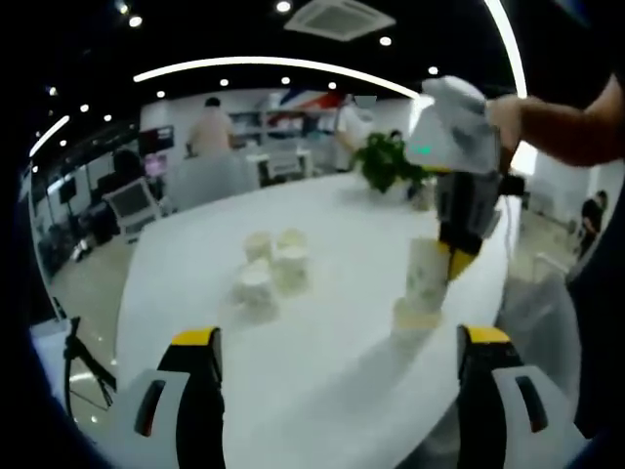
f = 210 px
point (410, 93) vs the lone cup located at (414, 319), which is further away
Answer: Point (410, 93)
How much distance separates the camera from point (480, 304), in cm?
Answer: 35.1 centimetres
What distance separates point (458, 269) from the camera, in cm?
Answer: 19.9 centimetres
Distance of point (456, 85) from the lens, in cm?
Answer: 9.6 centimetres
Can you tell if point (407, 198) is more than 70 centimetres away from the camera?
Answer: Yes
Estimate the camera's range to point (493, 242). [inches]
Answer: 23.0 inches
